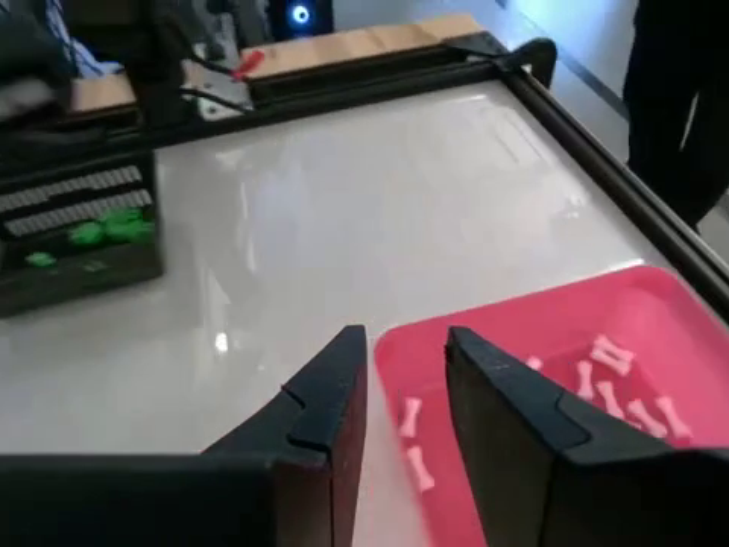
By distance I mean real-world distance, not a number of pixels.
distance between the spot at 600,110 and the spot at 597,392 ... 1.93 m
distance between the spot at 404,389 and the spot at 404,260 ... 0.12 m
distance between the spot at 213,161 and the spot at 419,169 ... 0.20 m
